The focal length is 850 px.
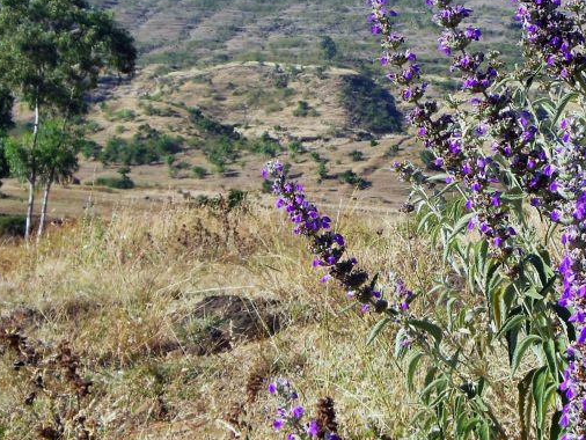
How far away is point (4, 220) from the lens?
34999 mm

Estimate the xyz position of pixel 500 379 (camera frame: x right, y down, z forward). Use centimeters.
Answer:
(94, 72, 383)

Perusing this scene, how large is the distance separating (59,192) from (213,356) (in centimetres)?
4277

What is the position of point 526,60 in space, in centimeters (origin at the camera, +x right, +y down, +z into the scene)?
(75, -51, 267)

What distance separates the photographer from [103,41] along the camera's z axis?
29.7 meters

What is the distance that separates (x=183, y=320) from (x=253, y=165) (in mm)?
64970

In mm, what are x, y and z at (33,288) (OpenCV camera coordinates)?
(-2439, 642, 8584)

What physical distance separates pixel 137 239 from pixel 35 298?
2.39 meters

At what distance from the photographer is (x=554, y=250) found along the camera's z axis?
4694 millimetres

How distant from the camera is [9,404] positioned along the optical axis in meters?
5.18

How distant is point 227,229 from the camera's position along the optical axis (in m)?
9.52

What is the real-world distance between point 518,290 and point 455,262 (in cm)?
111

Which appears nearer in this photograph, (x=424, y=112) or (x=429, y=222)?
(x=424, y=112)

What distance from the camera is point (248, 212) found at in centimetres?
1068

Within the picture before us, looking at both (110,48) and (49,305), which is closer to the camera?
(49,305)

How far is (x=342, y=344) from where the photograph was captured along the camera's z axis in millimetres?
5119

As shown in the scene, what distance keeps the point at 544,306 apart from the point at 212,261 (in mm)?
6769

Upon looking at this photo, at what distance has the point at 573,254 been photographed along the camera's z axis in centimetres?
186

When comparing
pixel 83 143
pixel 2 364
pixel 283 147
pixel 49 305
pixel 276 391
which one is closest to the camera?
pixel 276 391

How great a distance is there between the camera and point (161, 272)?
8.01 m

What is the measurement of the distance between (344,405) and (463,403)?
4.74 feet

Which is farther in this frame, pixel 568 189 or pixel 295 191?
pixel 295 191

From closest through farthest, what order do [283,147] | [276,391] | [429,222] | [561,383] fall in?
[561,383]
[276,391]
[429,222]
[283,147]
